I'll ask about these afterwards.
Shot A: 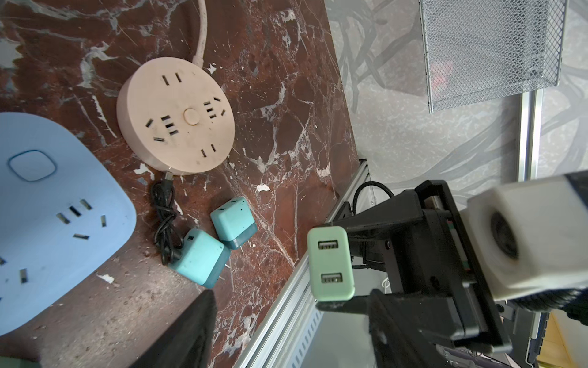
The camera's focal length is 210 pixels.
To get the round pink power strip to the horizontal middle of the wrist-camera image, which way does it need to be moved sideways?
right

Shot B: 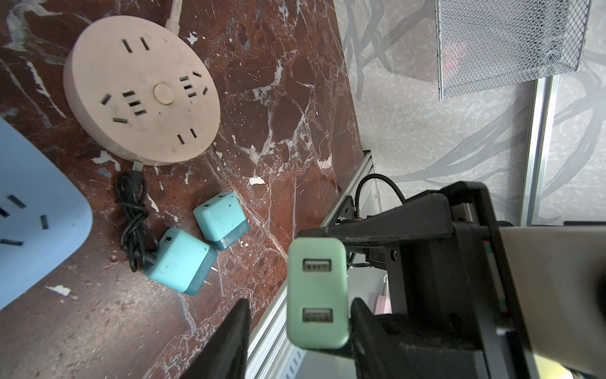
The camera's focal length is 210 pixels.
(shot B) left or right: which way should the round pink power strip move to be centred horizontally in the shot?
right

